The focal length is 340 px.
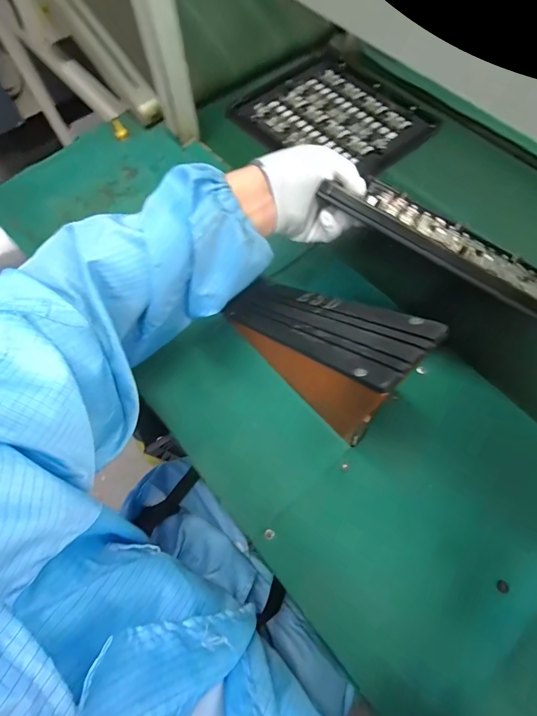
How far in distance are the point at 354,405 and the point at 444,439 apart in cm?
14.8

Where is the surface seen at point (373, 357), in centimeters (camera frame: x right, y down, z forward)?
(8.3, -0.1, 26.8)

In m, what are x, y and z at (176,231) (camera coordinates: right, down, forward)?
(-0.076, -0.104, 0.279)

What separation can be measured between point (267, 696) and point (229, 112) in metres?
0.826

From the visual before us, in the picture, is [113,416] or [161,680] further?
[113,416]

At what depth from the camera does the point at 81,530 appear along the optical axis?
19.5cm

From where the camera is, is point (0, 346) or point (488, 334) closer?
point (0, 346)

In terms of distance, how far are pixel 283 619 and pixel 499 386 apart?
42.4 centimetres

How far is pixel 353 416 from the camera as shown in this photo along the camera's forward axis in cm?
40.6

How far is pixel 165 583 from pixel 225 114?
753 mm

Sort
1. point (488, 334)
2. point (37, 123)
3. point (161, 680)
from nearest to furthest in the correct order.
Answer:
point (161, 680)
point (488, 334)
point (37, 123)

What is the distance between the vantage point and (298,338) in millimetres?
318

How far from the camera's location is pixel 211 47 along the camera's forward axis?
743 millimetres

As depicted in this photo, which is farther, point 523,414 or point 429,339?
point 523,414

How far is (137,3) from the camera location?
0.439m

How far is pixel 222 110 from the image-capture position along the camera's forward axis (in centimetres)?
65.6

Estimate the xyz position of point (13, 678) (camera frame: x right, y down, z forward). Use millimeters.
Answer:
(-89, 113, 119)

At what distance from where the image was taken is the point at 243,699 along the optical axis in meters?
0.217

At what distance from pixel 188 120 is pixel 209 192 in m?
0.400

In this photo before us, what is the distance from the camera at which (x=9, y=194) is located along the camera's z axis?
59.1 cm

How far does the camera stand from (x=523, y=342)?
1.357 ft

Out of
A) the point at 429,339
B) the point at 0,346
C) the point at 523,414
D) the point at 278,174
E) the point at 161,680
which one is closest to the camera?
the point at 161,680

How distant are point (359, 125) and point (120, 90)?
0.581 metres
